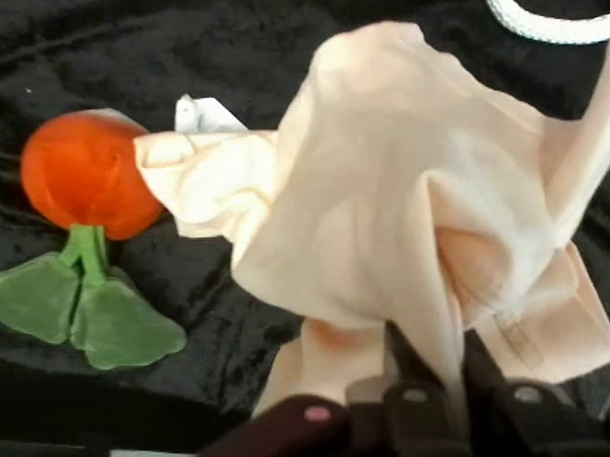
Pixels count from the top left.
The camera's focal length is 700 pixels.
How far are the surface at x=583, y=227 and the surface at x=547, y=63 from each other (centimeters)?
Roughly 11.9 cm in a straight line.
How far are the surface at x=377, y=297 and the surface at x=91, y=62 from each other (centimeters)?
Roughly 32.7 cm in a straight line.
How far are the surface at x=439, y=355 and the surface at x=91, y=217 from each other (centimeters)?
Roughly 30.2 cm in a straight line.
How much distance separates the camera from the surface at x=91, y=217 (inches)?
Somewhere near 15.9 in.
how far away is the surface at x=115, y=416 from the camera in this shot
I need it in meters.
Estimated at 1.086 m.
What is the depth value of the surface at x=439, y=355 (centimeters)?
It's about 14.4 cm away.
